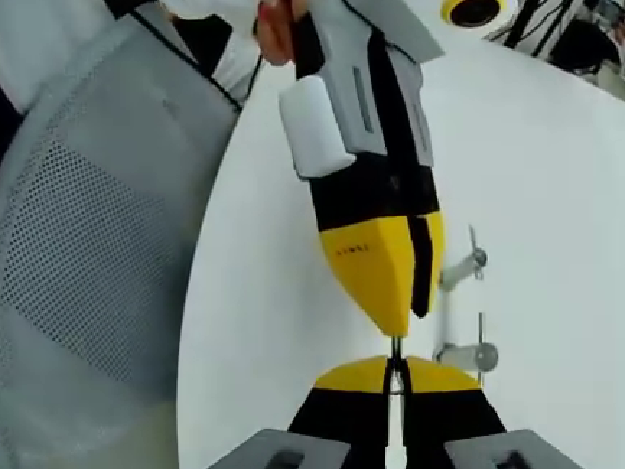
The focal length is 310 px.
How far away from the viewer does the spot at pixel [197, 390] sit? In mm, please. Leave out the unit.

209

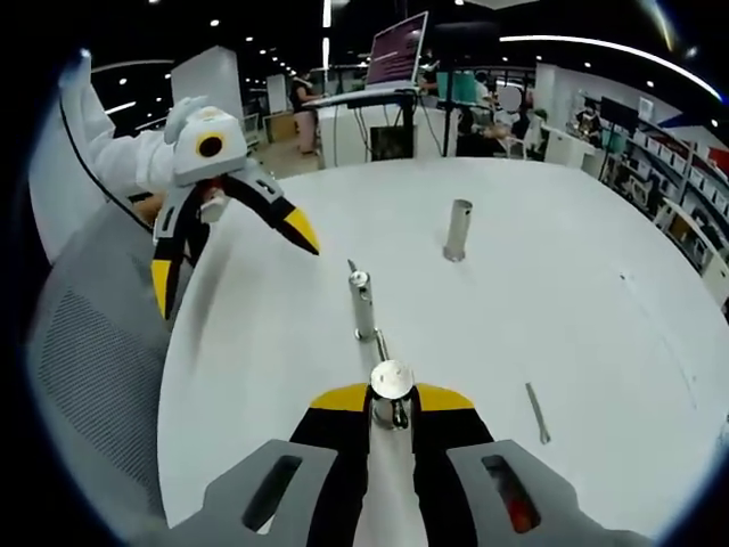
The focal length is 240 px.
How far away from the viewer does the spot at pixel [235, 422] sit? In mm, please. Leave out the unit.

135

